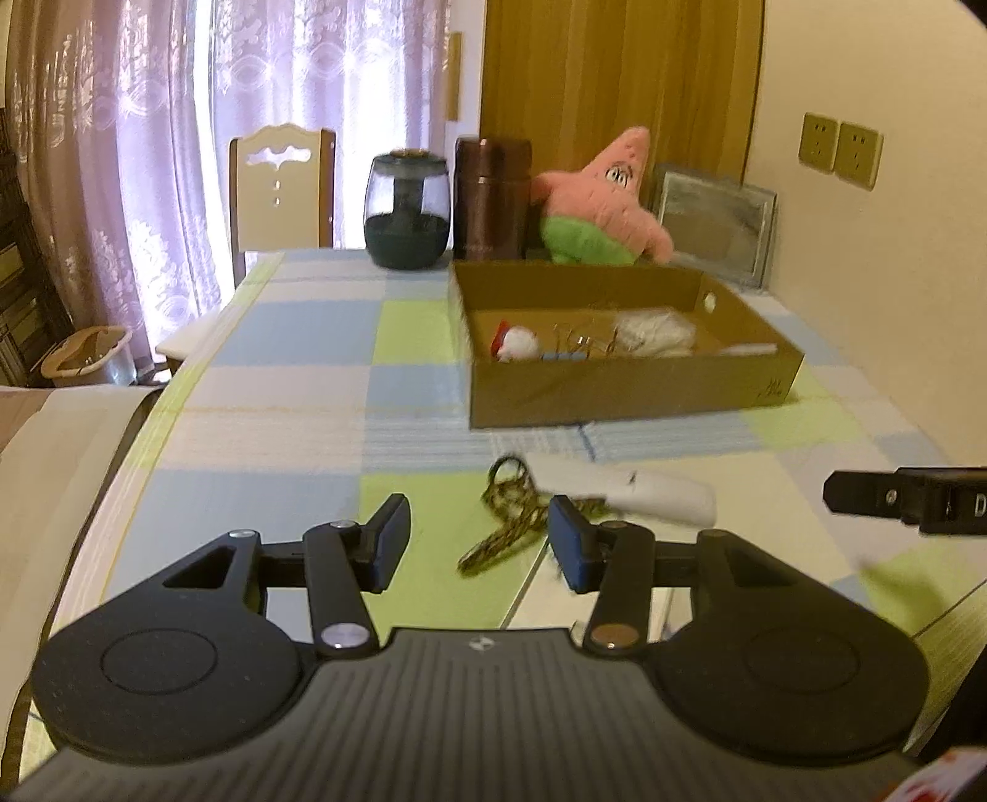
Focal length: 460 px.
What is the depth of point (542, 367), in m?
0.339
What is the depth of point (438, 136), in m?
1.306
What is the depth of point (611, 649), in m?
0.057
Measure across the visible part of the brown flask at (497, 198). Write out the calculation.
True size ≈ 10.6 cm
Edges: (453, 197), (529, 200)
Size in the image = sqrt((529 - 453)^2 + (200 - 197)^2) = 76 px
